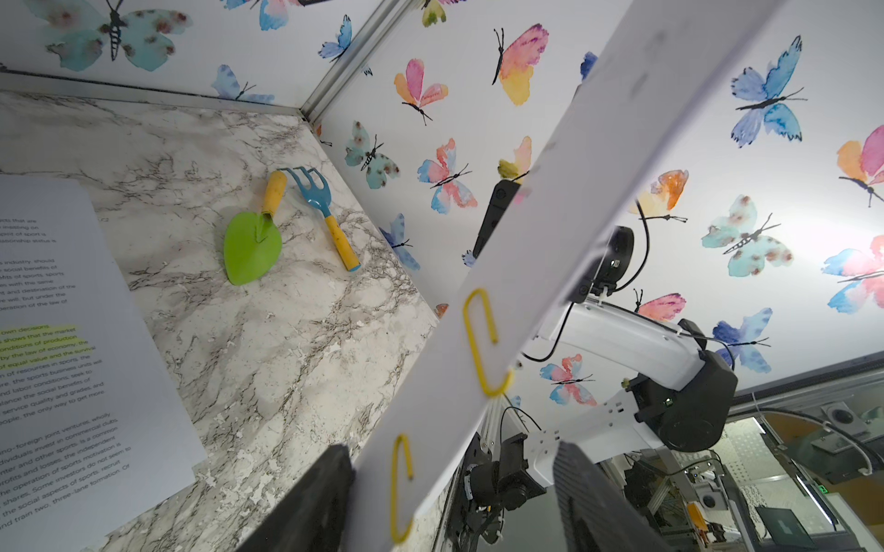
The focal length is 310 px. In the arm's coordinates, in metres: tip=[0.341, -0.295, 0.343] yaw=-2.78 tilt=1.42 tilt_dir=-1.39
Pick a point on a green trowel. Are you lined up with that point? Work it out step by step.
Green trowel: at (254, 244)
Where the gripper would land if lowered straight down: below the image
Error right in the image ≈ -0.067 m
Error up in the image ≈ 0.314 m
Image right, in the arm's axes = (cos(yaw), sin(yaw)) = (cos(-2.78), sin(-2.78)) = (-0.935, -0.354)
Image up, in the arm's axes = (-sin(yaw), cos(yaw)) = (0.354, -0.935)
Move = error right * image right + error up * image up = -0.067 * (-0.935, -0.354) + 0.314 * (0.354, -0.935) = (0.174, -0.270) m
New position = tip + move = (0.341, -0.295) + (0.174, -0.270) = (0.515, -0.565) m
Length of the move = sqrt(0.174^2 + (-0.270)^2) = 0.321 m
Lined up (within 0.02 m)? 0.321 >= 0.02, so no
